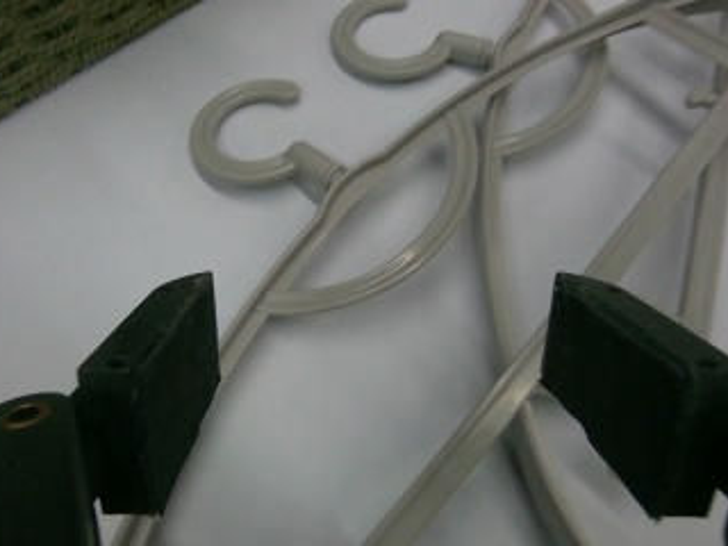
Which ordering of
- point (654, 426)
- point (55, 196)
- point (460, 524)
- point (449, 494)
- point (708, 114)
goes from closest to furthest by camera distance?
point (654, 426), point (449, 494), point (460, 524), point (708, 114), point (55, 196)

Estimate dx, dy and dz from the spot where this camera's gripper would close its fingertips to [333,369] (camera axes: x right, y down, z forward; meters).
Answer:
(-0.015, 0.030, 0.075)

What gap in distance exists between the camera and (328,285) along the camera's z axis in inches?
7.92

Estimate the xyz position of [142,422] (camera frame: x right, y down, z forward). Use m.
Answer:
(-0.031, 0.021, 0.067)

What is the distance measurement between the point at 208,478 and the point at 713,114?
227 mm

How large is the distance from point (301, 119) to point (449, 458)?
16.4 centimetres

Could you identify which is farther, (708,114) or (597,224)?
(597,224)

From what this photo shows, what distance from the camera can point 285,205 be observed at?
216 mm

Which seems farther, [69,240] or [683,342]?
[69,240]

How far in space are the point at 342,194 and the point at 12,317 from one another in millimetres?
143

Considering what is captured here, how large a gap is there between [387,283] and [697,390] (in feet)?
0.40

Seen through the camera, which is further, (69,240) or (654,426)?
(69,240)

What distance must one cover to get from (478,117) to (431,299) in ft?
0.31

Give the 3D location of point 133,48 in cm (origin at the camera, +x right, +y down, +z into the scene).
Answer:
(-12.1, -11.7, 25.1)

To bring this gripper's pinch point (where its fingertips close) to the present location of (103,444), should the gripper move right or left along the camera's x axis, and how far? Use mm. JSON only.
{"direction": "left", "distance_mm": 39}

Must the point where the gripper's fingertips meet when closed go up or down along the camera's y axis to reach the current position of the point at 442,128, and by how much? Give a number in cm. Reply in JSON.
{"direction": "up", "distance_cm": 6.8}

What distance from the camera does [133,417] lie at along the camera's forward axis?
66 mm

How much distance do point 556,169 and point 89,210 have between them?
20.9cm

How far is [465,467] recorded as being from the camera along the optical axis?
14.9 cm

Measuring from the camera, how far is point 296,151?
21.0 cm

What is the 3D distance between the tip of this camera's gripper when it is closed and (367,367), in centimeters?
8.1

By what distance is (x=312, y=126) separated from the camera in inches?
9.16

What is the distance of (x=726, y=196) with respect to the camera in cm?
20.0

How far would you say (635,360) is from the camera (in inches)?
3.05

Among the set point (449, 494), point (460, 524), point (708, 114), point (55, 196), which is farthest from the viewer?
point (55, 196)

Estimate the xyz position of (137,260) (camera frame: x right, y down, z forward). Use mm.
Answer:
(-96, -5, 203)

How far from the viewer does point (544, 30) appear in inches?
10.19
